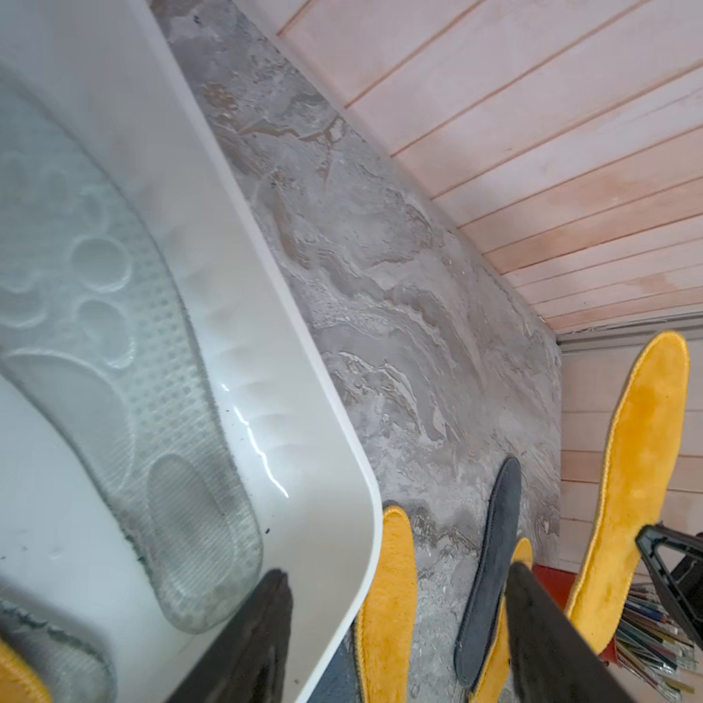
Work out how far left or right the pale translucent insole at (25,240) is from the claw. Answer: Should be 6.4 inches to the left.
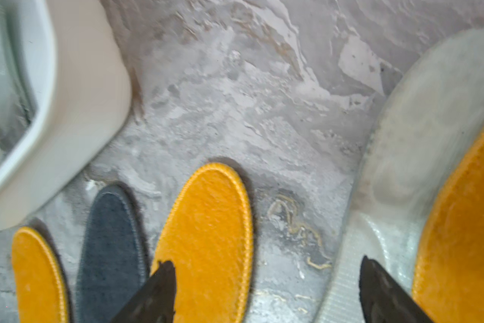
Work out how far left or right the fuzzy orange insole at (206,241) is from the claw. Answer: Should be 1.8 inches to the left.
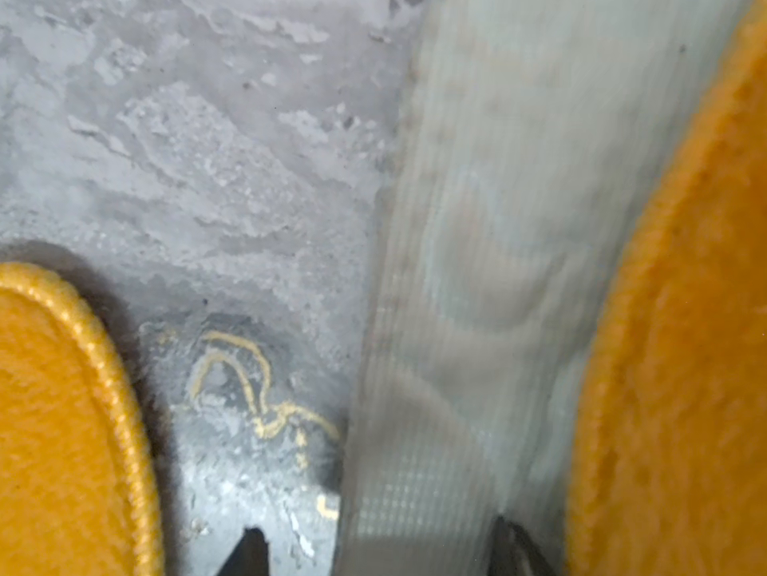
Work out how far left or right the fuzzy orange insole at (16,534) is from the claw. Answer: Should be 3.4 inches to the left.
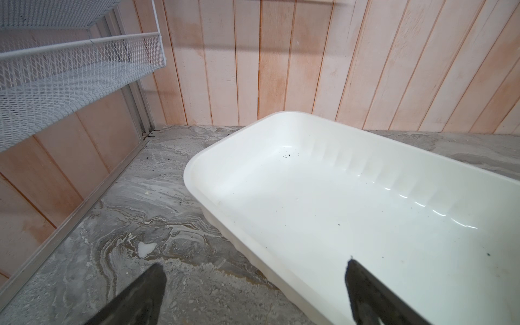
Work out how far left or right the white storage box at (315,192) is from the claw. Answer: Should be 3.5 inches to the right.
